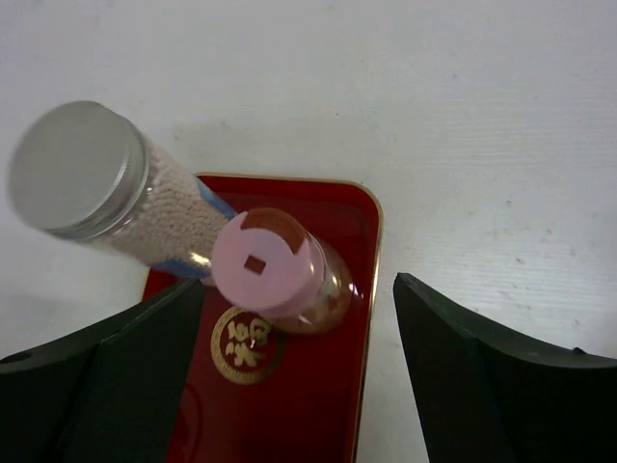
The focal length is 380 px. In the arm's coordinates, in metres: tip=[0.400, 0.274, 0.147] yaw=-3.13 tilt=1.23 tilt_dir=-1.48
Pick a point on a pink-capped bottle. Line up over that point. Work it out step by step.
Pink-capped bottle: pixel (273, 269)
Where the gripper would land: (312, 296)
Offset right in the image ≈ -0.016 m
Offset up in the image ≈ 0.010 m
Image right, in the arm's axes = (cos(yaw), sin(yaw)) = (cos(-3.13), sin(-3.13)) = (-1.000, -0.012)
Image up, in the arm's axes = (-sin(yaw), cos(yaw)) = (0.012, -1.000)
Move = offset right × image right + offset up × image up = -0.016 × (-1.000, -0.012) + 0.010 × (0.012, -1.000) = (0.016, -0.010) m
Goal = tip + move = (0.400, 0.274) + (0.016, -0.010) = (0.416, 0.264) m
Length of the move = √(0.016² + (-0.010)²) = 0.019 m
Already lined up (within 0.02 m)? 0.019 < 0.02, so yes
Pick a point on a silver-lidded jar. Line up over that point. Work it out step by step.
Silver-lidded jar: pixel (91, 182)
Where the gripper would land: (312, 296)
Offset right in the image ≈ -0.080 m
Offset up in the image ≈ 0.040 m
Image right, in the arm's axes = (cos(yaw), sin(yaw)) = (cos(-3.13), sin(-3.13)) = (-1.000, -0.012)
Image up, in the arm's axes = (-sin(yaw), cos(yaw)) = (0.012, -1.000)
Move = offset right × image right + offset up × image up = -0.080 × (-1.000, -0.012) + 0.040 × (0.012, -1.000) = (0.080, -0.039) m
Goal = tip + move = (0.400, 0.274) + (0.080, -0.039) = (0.480, 0.235) m
Length of the move = √(0.080² + (-0.039)²) = 0.089 m
Already lined up (within 0.02 m)? 0.089 ≥ 0.02, so no
